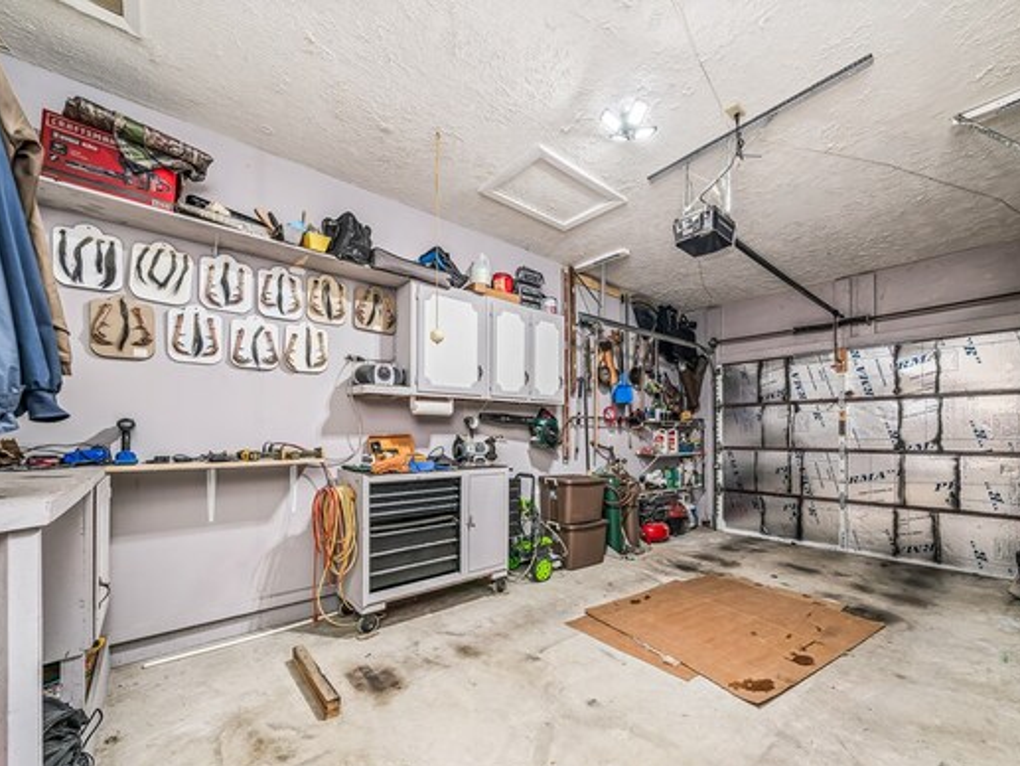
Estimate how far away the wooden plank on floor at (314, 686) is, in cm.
213.6
